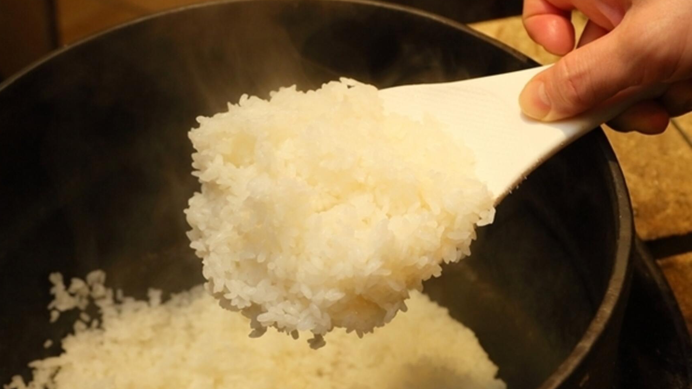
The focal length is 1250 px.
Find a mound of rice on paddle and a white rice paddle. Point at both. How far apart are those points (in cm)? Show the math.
Mound of rice on paddle: pixel (328, 208), depth ≈ 43.4 cm
White rice paddle: pixel (501, 123), depth ≈ 45.3 cm
Difference in the image plane ≈ 7.1 cm
Depth difference = 45.3 − 43.4 = 1.9 cm
Distance = √(difference in the image plane² + depth difference²) = √(7.1² + 1.9²) = 7.3 cm
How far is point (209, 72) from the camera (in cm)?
54.7
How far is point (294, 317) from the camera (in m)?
0.417
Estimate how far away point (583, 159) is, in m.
0.452
